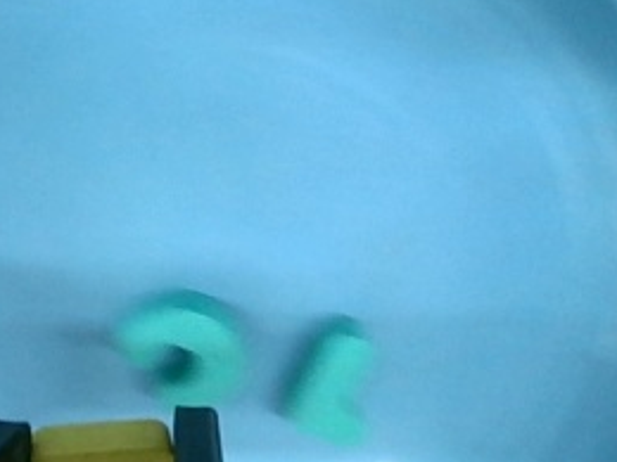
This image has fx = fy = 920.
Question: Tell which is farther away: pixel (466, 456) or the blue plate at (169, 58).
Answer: pixel (466, 456)

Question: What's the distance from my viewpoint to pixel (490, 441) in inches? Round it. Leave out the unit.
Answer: 8

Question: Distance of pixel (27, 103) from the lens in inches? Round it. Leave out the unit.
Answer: 6

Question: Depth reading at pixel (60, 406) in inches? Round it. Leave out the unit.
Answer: 8

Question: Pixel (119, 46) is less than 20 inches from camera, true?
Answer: yep

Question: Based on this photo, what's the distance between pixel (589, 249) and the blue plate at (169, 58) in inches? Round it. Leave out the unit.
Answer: 4

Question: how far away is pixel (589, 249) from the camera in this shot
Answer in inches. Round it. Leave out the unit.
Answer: 8

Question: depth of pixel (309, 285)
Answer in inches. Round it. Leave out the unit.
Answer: 8

